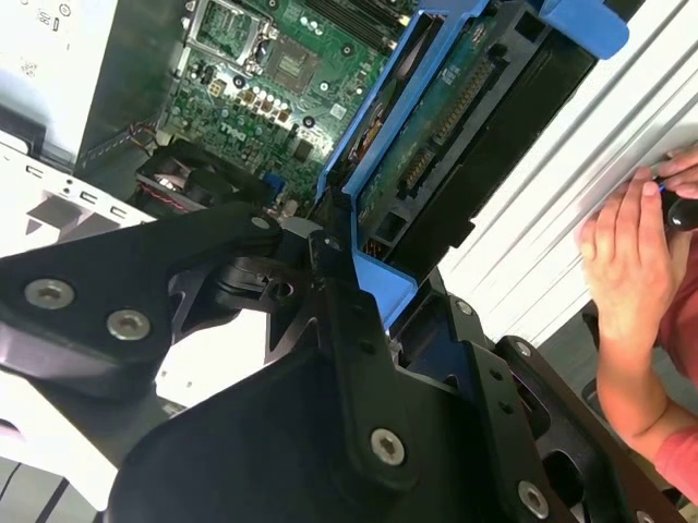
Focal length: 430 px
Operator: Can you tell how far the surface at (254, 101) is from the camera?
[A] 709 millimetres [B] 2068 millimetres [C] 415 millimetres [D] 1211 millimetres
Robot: C
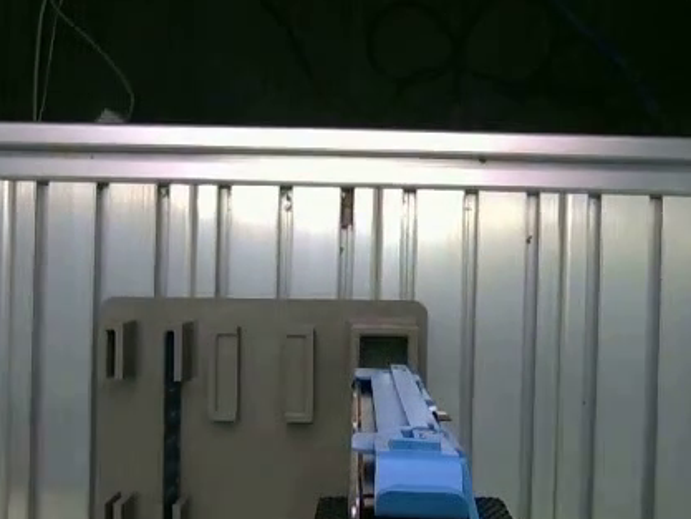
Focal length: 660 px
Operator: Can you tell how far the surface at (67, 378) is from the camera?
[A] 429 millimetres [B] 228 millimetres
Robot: A
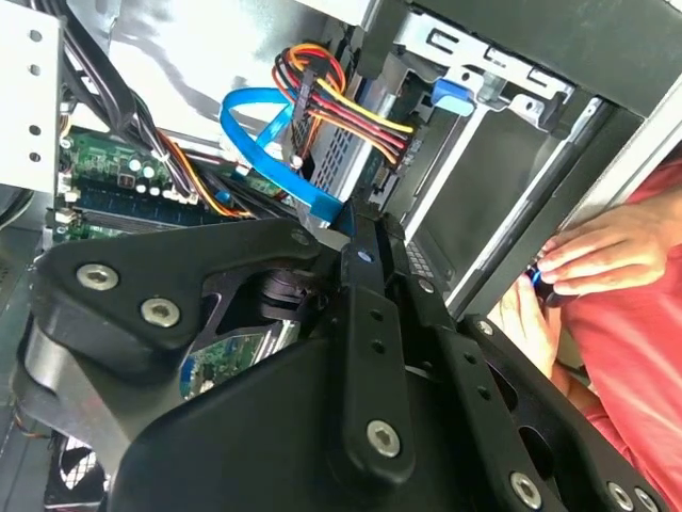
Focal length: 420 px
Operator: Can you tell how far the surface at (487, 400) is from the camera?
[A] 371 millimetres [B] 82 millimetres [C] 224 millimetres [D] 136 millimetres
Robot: B
